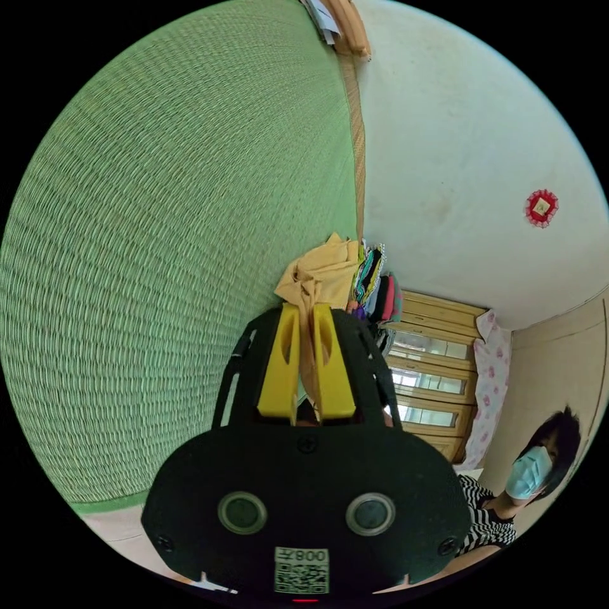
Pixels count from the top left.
The spot at pixel column 413, row 400 and the spot at pixel column 399, row 225 differ in depth, and the closer of them is the spot at pixel column 399, row 225.
The spot at pixel column 401, row 392 and the spot at pixel column 377, row 194 differ in depth, and the closer of them is the spot at pixel column 377, row 194.
In this image, the depth of the spot at pixel column 451, row 398 is roughly 4.7 feet.
